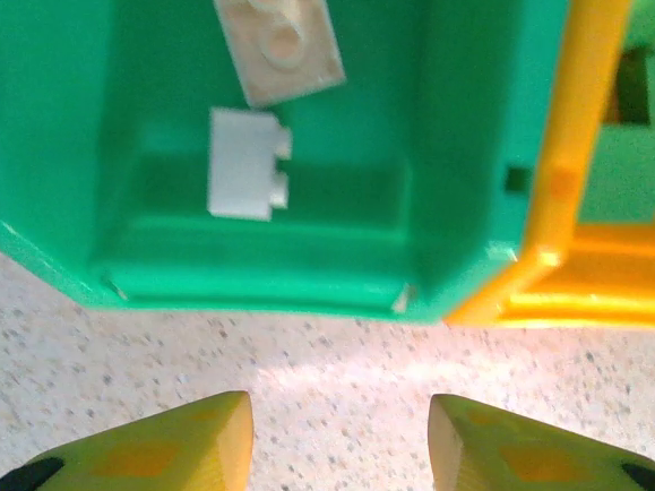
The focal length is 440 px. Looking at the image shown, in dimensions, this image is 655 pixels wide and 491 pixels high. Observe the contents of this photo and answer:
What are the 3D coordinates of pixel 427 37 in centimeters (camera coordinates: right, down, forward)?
(3.5, -7.4, 15.6)

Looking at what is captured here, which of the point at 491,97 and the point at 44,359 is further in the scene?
the point at 44,359

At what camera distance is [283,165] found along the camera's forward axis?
6.51 inches

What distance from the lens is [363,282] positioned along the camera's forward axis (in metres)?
0.138

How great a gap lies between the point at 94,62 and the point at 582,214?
15.5cm

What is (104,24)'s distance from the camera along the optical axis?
0.417 ft

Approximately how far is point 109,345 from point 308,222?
9.9 cm

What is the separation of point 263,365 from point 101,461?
5.05 inches

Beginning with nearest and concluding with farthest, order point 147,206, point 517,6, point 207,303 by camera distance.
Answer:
point 517,6
point 207,303
point 147,206

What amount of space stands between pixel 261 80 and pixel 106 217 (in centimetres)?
6.3

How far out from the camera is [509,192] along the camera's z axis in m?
0.096

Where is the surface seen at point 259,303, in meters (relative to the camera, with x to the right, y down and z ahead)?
(-0.022, 0.019, 0.142)

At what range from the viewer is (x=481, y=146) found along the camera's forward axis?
0.103m

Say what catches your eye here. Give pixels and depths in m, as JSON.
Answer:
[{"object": "green bin", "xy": [458, 154], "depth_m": 0.119}, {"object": "yellow bin", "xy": [571, 154], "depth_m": 0.093}]

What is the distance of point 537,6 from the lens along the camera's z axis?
8.6 centimetres

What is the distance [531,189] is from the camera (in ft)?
0.312

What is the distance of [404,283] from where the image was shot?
13.8 centimetres

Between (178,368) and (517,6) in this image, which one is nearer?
(517,6)
